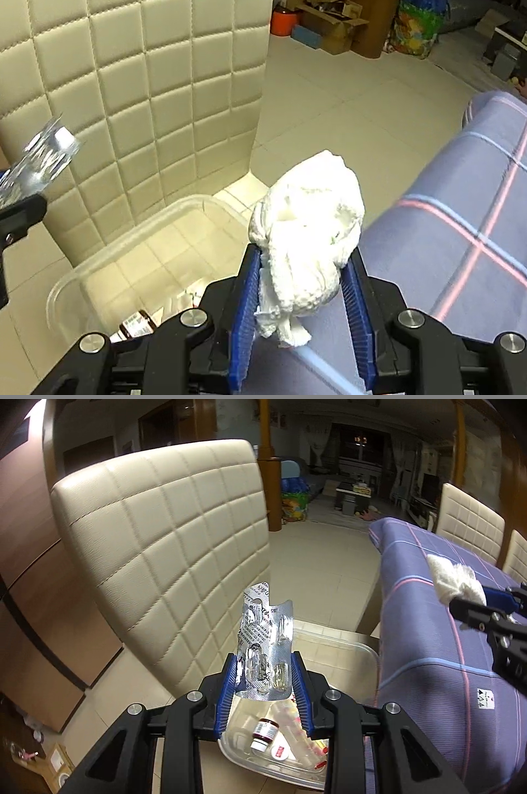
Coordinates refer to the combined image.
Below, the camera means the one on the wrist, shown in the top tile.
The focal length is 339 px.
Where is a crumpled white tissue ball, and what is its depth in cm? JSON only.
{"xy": [310, 246], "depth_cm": 10.6}
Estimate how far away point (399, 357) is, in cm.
6.6
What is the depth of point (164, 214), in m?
0.38
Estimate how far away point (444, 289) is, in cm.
21.7
